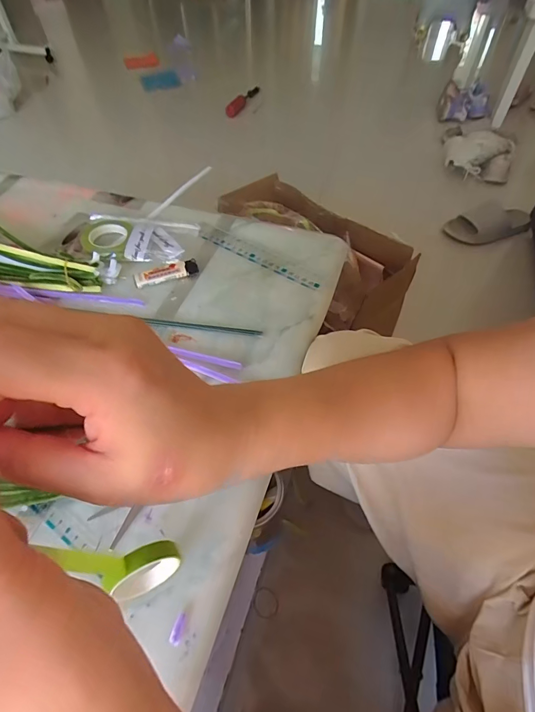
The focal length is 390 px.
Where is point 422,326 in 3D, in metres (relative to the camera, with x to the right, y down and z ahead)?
(0.498, -0.095, 1.247)

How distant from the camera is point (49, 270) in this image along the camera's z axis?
465mm

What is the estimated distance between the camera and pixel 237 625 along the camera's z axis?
1.791ft

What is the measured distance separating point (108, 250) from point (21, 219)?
19.3 cm

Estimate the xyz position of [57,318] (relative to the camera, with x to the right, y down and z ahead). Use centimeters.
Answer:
(-7.6, -1.4, 14.1)

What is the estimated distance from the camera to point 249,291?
0.470 metres

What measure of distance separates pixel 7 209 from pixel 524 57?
194.7cm

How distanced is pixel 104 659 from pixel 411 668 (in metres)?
0.557

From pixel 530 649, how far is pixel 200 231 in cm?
56.7

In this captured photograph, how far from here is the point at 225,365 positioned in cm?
40.2

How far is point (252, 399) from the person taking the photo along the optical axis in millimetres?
198

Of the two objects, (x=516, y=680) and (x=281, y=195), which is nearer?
(x=516, y=680)

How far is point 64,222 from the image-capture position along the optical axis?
0.575 m

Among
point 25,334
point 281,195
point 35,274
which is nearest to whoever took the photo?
point 25,334

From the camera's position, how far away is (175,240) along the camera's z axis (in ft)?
1.671

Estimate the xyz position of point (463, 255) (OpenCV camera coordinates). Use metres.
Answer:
(0.598, -0.307, 1.186)

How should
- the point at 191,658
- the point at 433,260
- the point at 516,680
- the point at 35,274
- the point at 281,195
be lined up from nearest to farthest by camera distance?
the point at 191,658, the point at 516,680, the point at 35,274, the point at 281,195, the point at 433,260

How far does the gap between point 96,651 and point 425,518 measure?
0.342 metres

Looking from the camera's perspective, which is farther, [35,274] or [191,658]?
[35,274]

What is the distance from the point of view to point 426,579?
0.429 m

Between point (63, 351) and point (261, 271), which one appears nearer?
point (63, 351)

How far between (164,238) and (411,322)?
94.8cm

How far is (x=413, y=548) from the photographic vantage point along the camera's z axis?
16.41 inches
